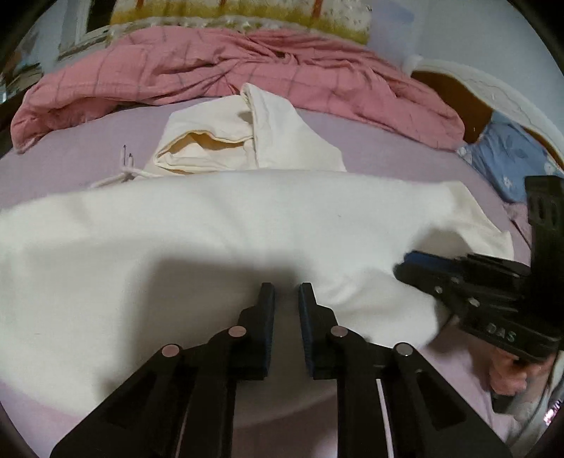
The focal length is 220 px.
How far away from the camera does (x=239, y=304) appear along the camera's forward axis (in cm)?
10.1

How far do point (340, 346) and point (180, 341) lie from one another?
71 mm

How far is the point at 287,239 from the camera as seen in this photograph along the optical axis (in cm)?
12.8

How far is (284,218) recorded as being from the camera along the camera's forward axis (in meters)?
0.132

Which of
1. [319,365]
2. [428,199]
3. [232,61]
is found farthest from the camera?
[232,61]

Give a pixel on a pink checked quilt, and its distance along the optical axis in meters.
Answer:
(212,67), 0.424 meters

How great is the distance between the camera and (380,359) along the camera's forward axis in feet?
0.201

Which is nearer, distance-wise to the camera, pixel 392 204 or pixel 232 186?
pixel 232 186

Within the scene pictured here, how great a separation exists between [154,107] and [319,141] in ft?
1.288

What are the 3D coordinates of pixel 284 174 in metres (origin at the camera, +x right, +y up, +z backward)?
(0.003, 0.044, -0.152)

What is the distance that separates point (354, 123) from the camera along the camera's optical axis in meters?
0.481

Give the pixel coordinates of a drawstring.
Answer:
[117, 177]

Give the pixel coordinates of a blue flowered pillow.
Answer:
(507,159)

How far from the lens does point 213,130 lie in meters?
0.235

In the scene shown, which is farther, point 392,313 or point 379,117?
point 379,117

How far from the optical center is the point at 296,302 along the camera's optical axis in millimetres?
111

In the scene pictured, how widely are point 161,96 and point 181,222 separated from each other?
18.50 inches

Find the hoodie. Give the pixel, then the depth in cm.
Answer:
[219, 224], 12.1 cm

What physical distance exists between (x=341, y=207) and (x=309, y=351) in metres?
0.108

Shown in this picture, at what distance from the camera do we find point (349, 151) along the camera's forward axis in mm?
342

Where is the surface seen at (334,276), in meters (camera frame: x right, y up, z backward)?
(0.033, -0.025, -0.126)

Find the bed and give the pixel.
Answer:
(52, 154)
